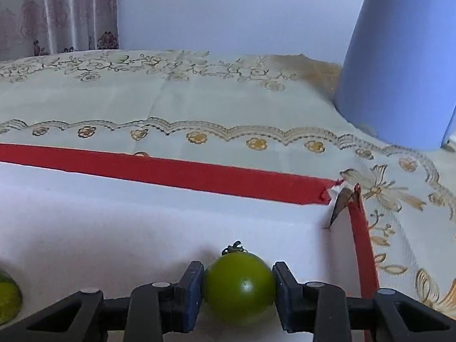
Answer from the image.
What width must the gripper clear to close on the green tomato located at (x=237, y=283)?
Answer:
2.9 cm
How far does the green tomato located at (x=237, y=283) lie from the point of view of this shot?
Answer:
12.0 cm
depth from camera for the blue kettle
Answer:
28.8 cm
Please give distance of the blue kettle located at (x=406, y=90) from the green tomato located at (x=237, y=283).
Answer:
27.7 cm
